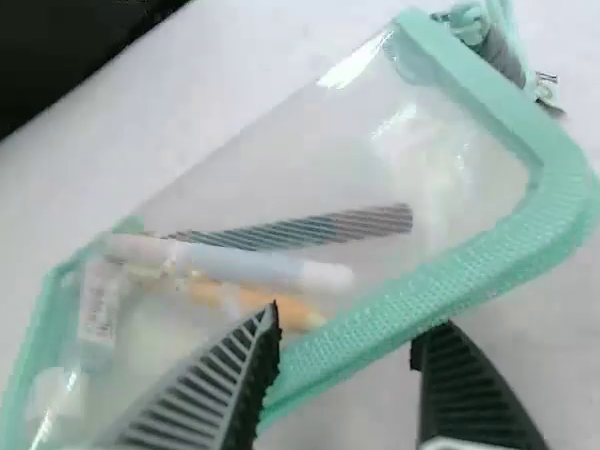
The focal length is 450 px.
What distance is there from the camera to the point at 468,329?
183 millimetres

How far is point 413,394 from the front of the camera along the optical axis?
177mm

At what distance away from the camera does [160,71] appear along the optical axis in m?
0.359

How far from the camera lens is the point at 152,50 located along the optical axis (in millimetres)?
380

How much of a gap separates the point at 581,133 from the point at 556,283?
78 mm

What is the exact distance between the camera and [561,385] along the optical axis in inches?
6.41

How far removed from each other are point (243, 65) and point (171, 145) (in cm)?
8.0

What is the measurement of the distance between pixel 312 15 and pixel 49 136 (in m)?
0.224

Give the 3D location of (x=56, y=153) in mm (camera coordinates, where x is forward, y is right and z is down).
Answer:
(344, -183, -54)

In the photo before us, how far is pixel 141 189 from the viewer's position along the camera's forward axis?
0.292 metres

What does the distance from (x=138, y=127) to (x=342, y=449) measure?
0.257 metres

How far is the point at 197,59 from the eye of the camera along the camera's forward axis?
0.352 m

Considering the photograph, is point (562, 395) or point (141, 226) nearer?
point (562, 395)

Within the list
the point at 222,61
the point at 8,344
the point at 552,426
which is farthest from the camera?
the point at 222,61

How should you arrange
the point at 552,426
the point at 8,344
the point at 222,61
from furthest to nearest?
the point at 222,61 > the point at 8,344 > the point at 552,426

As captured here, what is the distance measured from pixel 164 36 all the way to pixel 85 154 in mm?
128

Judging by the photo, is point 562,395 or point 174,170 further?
point 174,170

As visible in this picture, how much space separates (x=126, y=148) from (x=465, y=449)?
0.306 metres

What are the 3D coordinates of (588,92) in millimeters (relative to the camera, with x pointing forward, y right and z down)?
(221, 141, -65)

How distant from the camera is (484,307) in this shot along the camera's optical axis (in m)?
0.186

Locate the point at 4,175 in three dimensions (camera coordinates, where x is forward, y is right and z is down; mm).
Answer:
(351, -227, -38)

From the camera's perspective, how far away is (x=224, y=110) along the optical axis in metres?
0.308

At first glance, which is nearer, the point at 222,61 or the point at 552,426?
the point at 552,426
